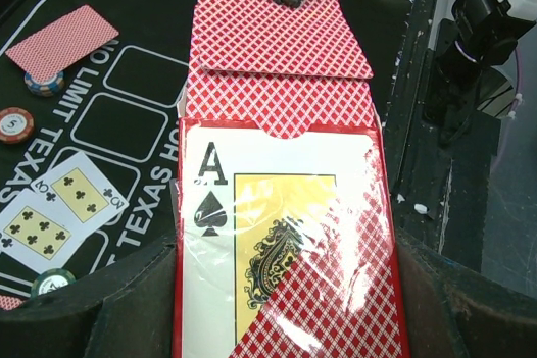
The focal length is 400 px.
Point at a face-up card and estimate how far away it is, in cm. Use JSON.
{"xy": [32, 231], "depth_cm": 40.7}
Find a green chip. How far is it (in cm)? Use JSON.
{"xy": [56, 274], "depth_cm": 38.2}
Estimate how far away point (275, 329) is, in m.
0.10
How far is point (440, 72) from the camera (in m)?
0.58
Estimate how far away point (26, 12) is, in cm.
50.6
